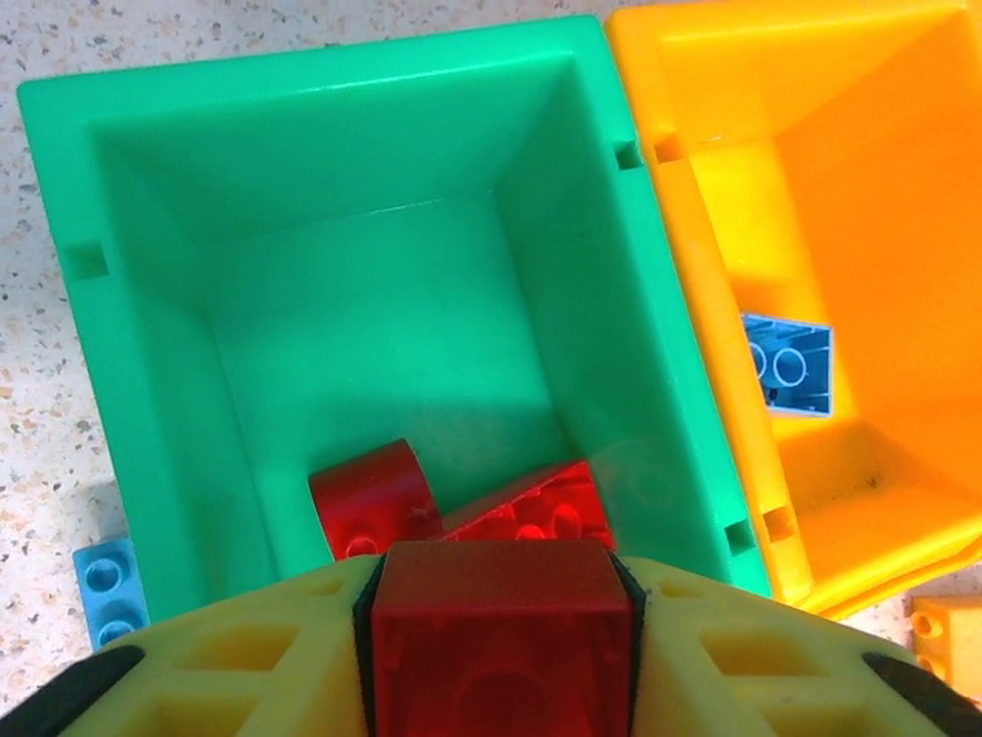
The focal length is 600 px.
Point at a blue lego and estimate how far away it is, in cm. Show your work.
Pixel: (787, 364)
Edge pixels: (786, 412), (789, 322)
Span in the image = sqrt((789 - 786)^2 + (412 - 322)^2) = 90 px
Physical span ≈ 3.1 cm
Distance from the camera = focal length * physical span / span in the image = 600 * 3.1 / 90 = 20.7 cm
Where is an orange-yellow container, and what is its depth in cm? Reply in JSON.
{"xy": [860, 200], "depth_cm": 20.7}
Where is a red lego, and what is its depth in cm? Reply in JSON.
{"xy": [499, 614], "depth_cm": 7.1}
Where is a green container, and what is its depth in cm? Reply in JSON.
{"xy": [384, 292], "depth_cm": 19.4}
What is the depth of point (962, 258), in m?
0.18
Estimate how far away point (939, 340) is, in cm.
19.4
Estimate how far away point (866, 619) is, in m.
0.23
